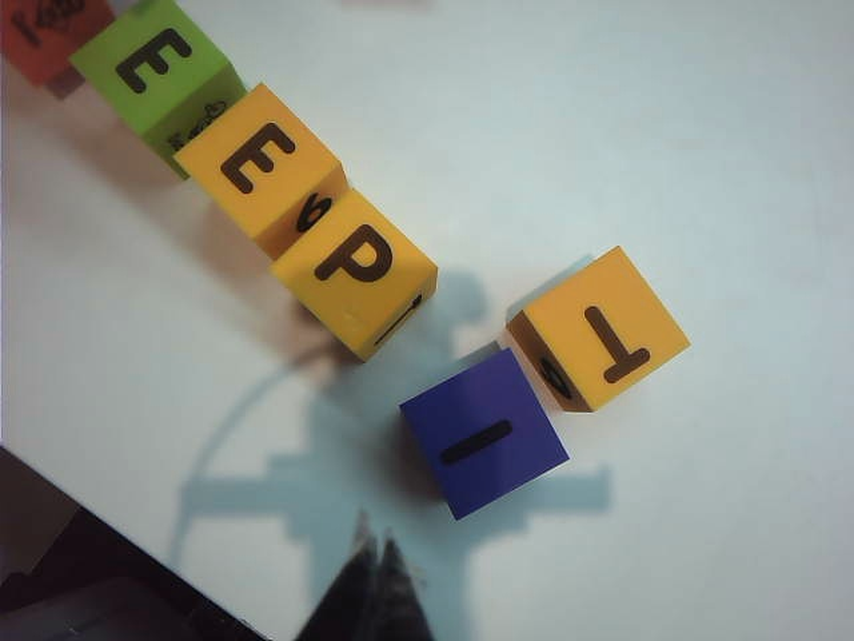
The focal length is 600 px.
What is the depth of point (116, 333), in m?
0.293
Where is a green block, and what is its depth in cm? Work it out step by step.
Location: (152, 63)
Edges: (123, 120), (209, 39)
Size in the image = sqrt((209 - 123)^2 + (120 - 39)^2) = 118 px
Actual size ≈ 5.0 cm
Depth = focal length * actual size / size in the image = 600 * 5.0 / 118 = 25.4 cm
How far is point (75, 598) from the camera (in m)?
0.699
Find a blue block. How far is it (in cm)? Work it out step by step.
Location: (485, 433)
Edges: (453, 376), (513, 490)
Size in the image = sqrt((513 - 453)^2 + (490 - 376)^2) = 129 px
Actual size ≈ 5.0 cm
Depth = focal length * actual size / size in the image = 600 * 5.0 / 129 = 23.3 cm
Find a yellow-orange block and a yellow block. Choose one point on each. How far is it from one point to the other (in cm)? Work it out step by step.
Yellow-orange block: pixel (356, 273), depth ≈ 25.0 cm
Yellow block: pixel (601, 330), depth ≈ 24.9 cm
Difference in the image plane ≈ 10.3 cm
Depth difference = 25.0 - 24.9 = 0.1 cm
Straight-line distance = sqrt(difference in the image plane^2 + depth difference^2) = sqrt(10.3^2 + 0.1^2) = 10.3 cm
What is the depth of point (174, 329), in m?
0.294
